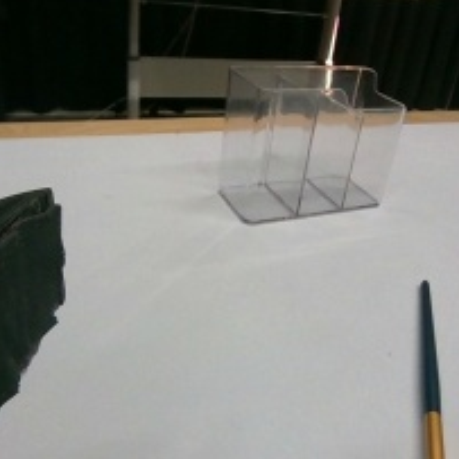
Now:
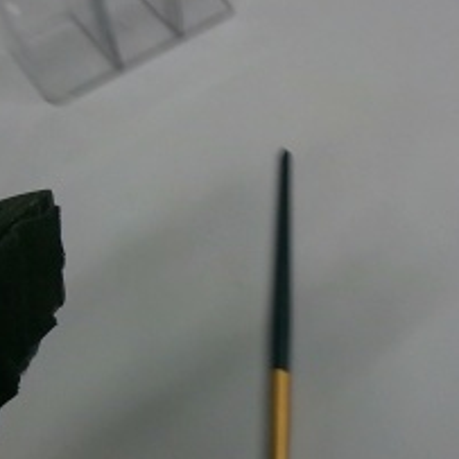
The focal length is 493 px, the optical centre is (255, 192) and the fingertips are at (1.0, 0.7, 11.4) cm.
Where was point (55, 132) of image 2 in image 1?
[243, 238]
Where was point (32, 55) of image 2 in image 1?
[236, 197]
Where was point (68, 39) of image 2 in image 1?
[262, 195]
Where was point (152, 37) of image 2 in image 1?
[321, 206]
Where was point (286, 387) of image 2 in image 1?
[437, 423]
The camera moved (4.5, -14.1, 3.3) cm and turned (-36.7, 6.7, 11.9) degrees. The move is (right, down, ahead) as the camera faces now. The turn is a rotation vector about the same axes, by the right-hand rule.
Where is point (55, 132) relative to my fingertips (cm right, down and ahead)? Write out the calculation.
Same point in image 1: (243, 238)
Lens distortion: small
Corrected for the turn = (243, 238) rotated by (36.7, -6.7, -11.9) degrees = (150, -98)
Disparity in y = -98 - 132 = -230 px
Pixels from centre = -98 - 192 = -290 px
Depth = (focal length * move down - pixels from centre * move ahead) / disparity = (493 * (-14.1) - (-290) * 3.3) / (-230) = (-6951.3 - (-957)) / (-230) = -5994.3 / (-230) = 26.1 cm
Right of the camera = (x - centre x) * depth / focal length = (55 - 255) * 26.1 / 493 = -10.6 cm
Down from the camera = (y - centre y) * depth / focal length = (132 - 192) * 26.1 / 493 = -3.2 cm
From the fingertips = (right, down, depth) - fingertips = (-10.6, -3.2, 26.1) - (1.0, 0.7, 11.4) = (-11.6, -3.9, 14.7) cm
Between the fingers? no
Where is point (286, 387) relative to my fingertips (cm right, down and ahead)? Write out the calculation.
Same point in image 1: (437, 423)
Lens distortion: small
Corrected for the turn = (437, 423) rotated by (36.7, -6.7, -11.9) degrees = (372, 58)
Disparity in y = 58 - 387 = -329 px
Pixels from centre = 58 - 192 = -134 px
Depth = (focal length * move down - pixels from centre * move ahead) / disparity = (493 * (-14.1) - (-134) * 3.3) / (-329) = (-6951.3 - (-442.2)) / (-329) = -6509.1 / (-329) = 19.8 cm
Right of the camera = (x - centre x) * depth / focal length = (286 - 255) * 19.8 / 493 = 1.2 cm
Down from the camera = (y - centre y) * depth / focal length = (387 - 192) * 19.8 / 493 = 7.8 cm
From the fingertips = (right, down, depth) - fingertips = (1.2, 7.8, 19.8) - (1.0, 0.7, 11.4) = (0.2, 7.1, 8.4) cm
Between the fingers? no
